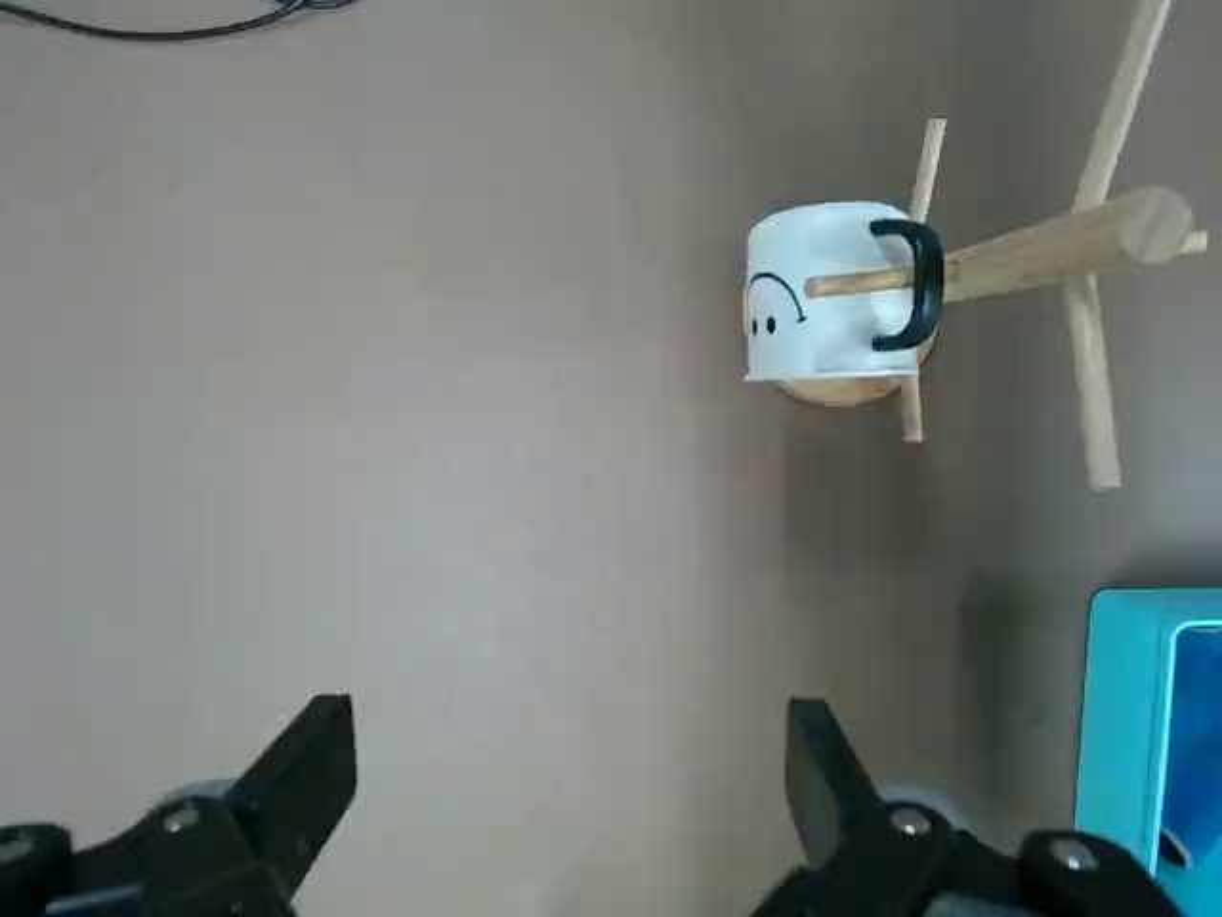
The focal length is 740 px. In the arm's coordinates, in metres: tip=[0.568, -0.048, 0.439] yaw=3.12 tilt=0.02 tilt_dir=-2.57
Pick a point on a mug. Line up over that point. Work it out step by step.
Mug: pixel (860, 335)
Spot straight below the gripper: (602, 470)
Gap right in the image ≈ 0.121 m
Gap up in the image ≈ 0.090 m
Image right, in the arm's axes = (cos(yaw), sin(yaw)) = (cos(3.12), sin(3.12)) = (-1.000, 0.022)
Image up, in the arm's axes = (-sin(yaw), cos(yaw)) = (-0.022, -1.000)
Move = gap right × image right + gap up × image up = 0.121 × (-1.000, 0.022) + 0.090 × (-0.022, -1.000) = (-0.123, -0.087) m
Goal = tip + move = (0.568, -0.048) + (-0.123, -0.087) = (0.445, -0.135) m
Distance to move = √((-0.123)² + (-0.087)²) = 0.151 m
Lined up to begin with (within 0.02 m)? 0.151 ≥ 0.02, so no
